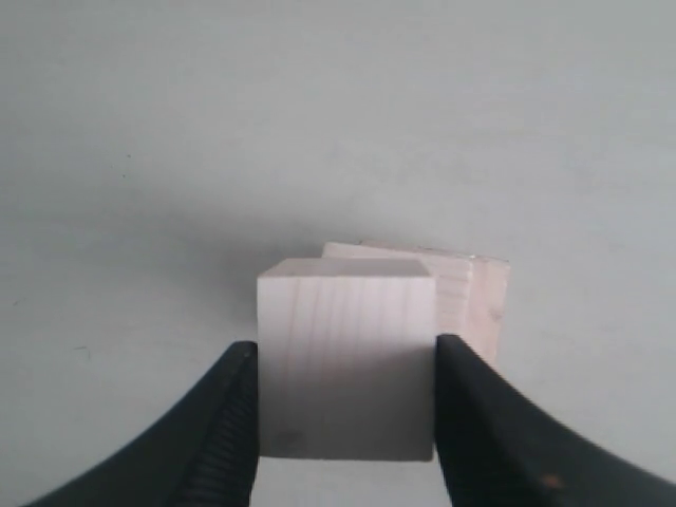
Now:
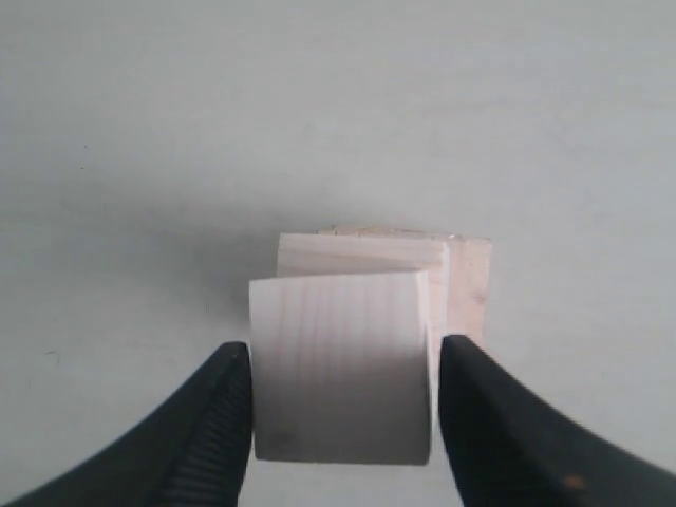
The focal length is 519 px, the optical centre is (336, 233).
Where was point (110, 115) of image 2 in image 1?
[152, 128]
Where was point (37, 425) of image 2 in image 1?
[66, 418]
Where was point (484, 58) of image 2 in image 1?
[508, 90]
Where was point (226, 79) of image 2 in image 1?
[263, 100]
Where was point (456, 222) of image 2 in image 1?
[476, 243]
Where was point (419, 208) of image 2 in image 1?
[441, 229]
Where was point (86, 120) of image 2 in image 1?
[129, 132]
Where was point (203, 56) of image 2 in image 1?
[242, 77]
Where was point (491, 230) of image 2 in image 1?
[509, 253]
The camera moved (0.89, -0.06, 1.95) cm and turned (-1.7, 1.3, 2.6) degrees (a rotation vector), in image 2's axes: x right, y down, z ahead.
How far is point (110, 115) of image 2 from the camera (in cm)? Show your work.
Same point in image 1: (152, 128)
Lens distortion: small
Without the rotation = (152, 128) rotated by (1.7, -1.3, -2.6) degrees = (132, 120)
Parallax in x = 132 - 110 = 22 px
Pixels from centre = 132 - 336 = -204 px
Depth = (focal length * move right - pixels from centre * move ahead) / parallax = (519 * 0.89 - (-204) * 1.95) / 22 = (461.91 - (-397.8)) / 22 = 859.71 / 22 = 39.1 cm
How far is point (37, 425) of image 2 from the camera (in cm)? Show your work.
Same point in image 1: (66, 418)
Lens distortion: small
Without the rotation = (66, 418) rotated by (1.7, -1.3, -2.6) degrees = (62, 415)
Parallax in x = 62 - 37 = 25 px
Pixels from centre = 62 - 336 = -274 px
Depth = (focal length * move right - pixels from centre * move ahead) / parallax = (519 * 0.89 - (-274) * 1.95) / 25 = (461.91 - (-534.3)) / 25 = 996.21 / 25 = 39.8 cm
